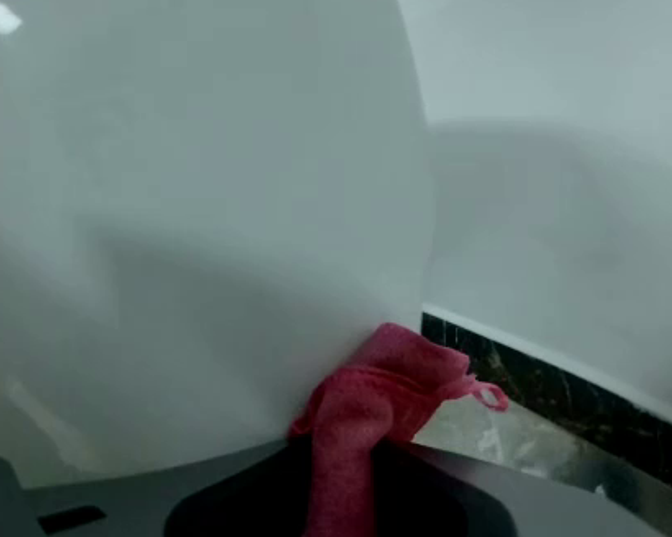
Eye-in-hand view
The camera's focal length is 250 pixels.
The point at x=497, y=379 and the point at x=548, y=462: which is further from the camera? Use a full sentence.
Ranking the point at x=497, y=379 and the point at x=548, y=462 by depth, the farther comes out as the point at x=497, y=379.
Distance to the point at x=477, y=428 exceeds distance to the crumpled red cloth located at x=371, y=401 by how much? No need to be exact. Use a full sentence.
The front-to-back separation from the crumpled red cloth located at x=371, y=401 back to the point at x=477, y=428 is 161 millimetres.
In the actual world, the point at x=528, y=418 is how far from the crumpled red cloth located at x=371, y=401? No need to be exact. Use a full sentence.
distance from the point at x=528, y=418 to the crumpled red cloth located at x=371, y=401 is roughly 310 millimetres
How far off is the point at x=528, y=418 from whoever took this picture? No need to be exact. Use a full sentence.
From where the picture was taken, the point at x=528, y=418 is about 232 millimetres away.
